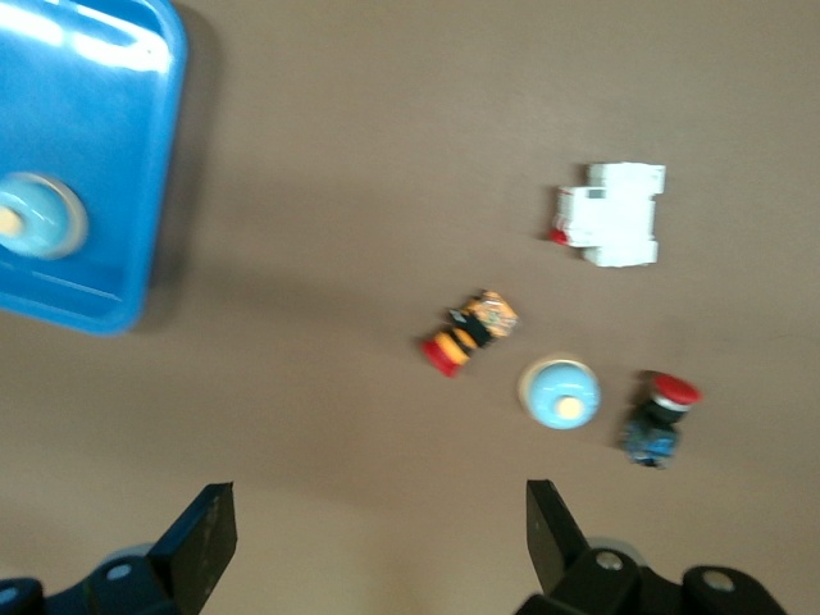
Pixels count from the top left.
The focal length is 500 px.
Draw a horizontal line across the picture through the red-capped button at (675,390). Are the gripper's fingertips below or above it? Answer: below
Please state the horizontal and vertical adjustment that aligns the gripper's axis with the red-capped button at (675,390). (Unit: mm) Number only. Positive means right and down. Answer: (+234, +37)
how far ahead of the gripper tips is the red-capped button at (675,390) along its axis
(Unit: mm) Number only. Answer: 245
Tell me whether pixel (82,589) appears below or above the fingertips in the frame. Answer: below
